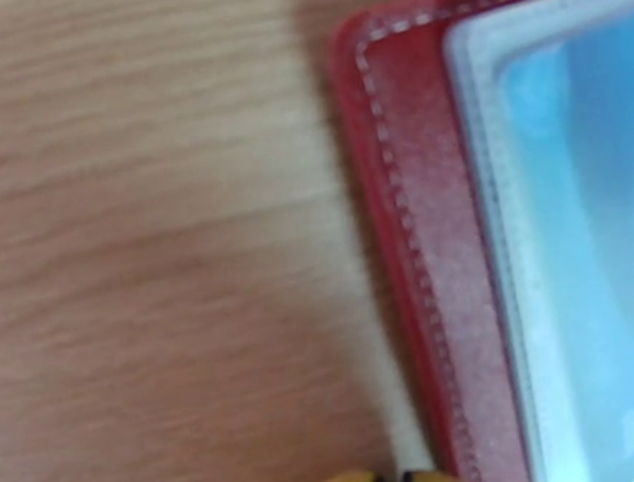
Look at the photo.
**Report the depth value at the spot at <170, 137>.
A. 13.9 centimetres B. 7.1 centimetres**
B

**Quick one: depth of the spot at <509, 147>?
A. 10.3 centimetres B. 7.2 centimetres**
B

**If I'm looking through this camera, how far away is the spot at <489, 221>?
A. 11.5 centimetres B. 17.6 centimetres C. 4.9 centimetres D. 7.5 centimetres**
D

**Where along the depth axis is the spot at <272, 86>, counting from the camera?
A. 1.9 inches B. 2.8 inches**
B

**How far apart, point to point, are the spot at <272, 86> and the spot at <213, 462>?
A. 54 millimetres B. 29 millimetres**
A

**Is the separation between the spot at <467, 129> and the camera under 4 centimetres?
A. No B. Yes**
A

